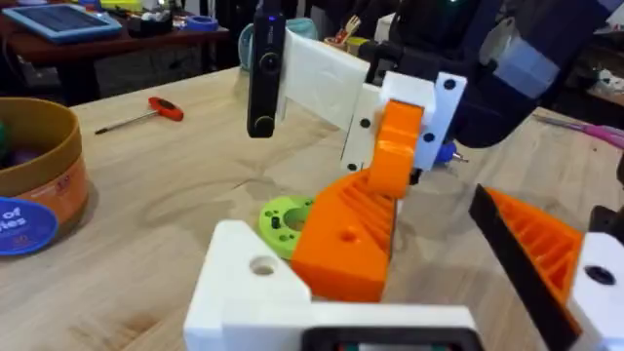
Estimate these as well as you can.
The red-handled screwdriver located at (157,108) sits 57.2 centimetres from the camera.
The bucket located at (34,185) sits 28.7 centimetres from the camera.
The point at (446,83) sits 22.6 centimetres from the camera.
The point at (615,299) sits 8.3 centimetres from the camera.
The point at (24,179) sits 27.8 centimetres from the camera.
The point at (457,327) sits 7.1 centimetres from the camera.
